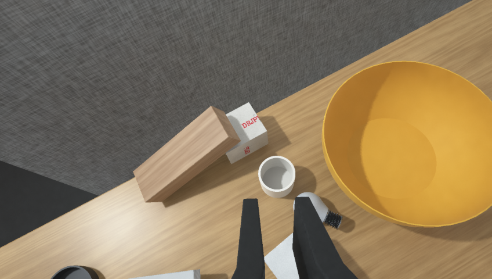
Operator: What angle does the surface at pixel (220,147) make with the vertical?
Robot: Approximately 0°.
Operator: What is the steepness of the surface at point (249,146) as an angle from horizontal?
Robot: Approximately 90°.
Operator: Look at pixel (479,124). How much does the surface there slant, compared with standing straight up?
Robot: Approximately 15°.
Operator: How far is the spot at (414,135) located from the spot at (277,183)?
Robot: Approximately 17.7 cm.
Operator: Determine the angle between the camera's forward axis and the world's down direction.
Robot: Approximately 23°.
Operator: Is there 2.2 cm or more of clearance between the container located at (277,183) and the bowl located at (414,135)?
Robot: Yes.
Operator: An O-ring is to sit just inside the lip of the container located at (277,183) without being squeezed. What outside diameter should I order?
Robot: Approximately 3.6 cm.
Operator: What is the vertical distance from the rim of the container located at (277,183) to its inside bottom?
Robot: Approximately 3.4 cm.
